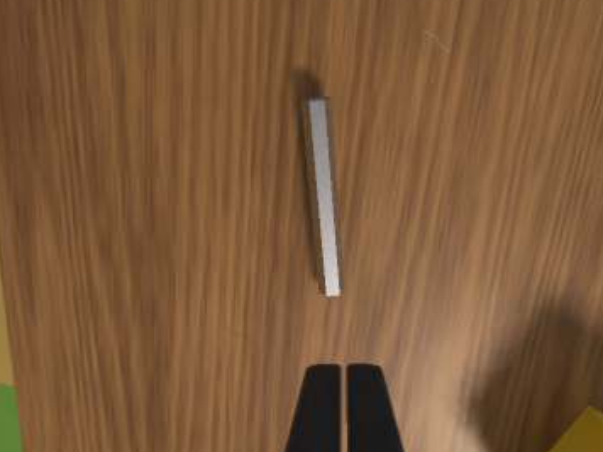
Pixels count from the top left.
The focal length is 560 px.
- How far is the driver bit displaced sideways from the gripper fingers?
- Left: 0.5 cm
- How far is the point at x=94, y=402 displaced sideways from the gripper fingers?
(1) right: 8.1 cm (2) left: 8.1 cm
- 2
- By how much should the gripper move forward to bring its tips level with the driver bit?
(1) 26.9 cm (2) 13.9 cm (3) 52.2 cm (4) 7.2 cm
- 4
- 8 cm forward along the gripper axis — would that still leave it short of the point at x=94, y=402?
(1) No (2) Yes
- 1
